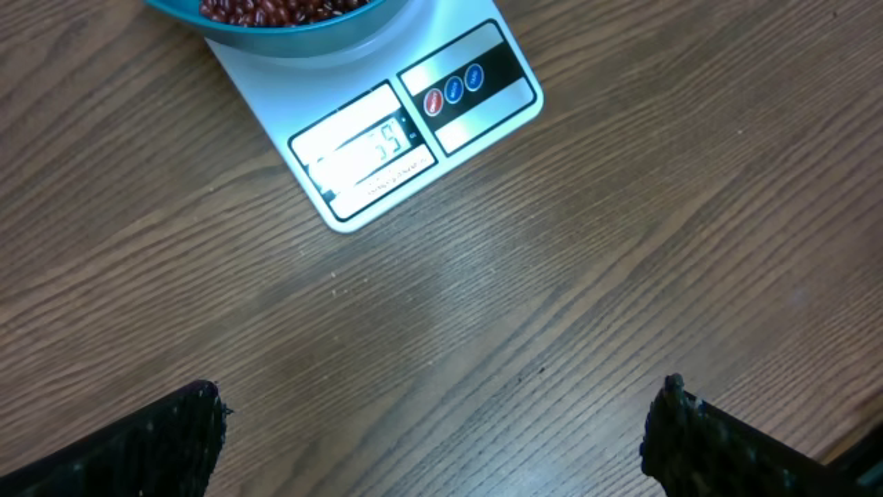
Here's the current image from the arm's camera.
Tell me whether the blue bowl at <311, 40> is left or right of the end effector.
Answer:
left
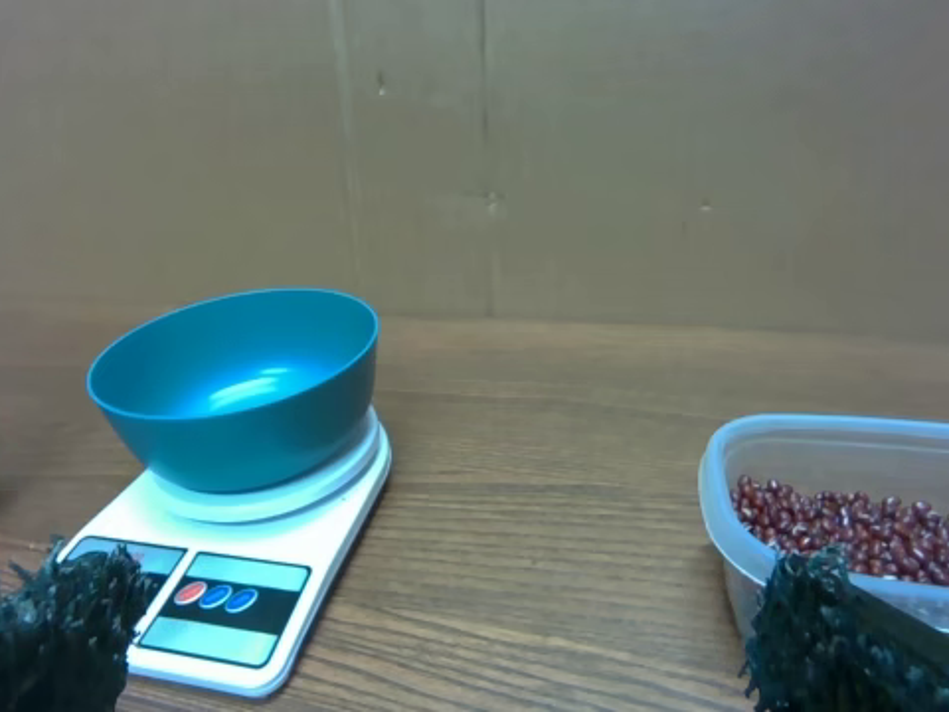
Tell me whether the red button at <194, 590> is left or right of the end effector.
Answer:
left
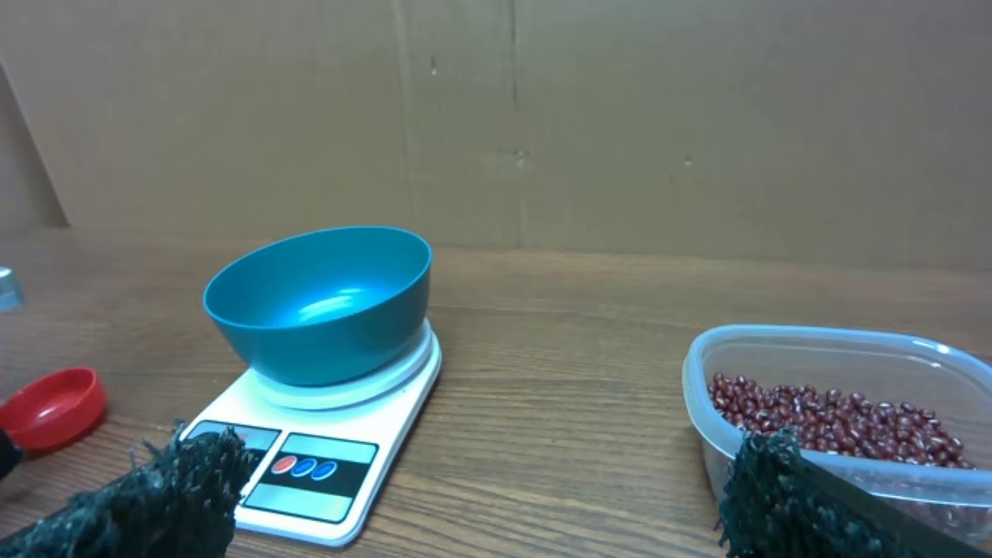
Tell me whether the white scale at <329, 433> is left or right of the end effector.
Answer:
left
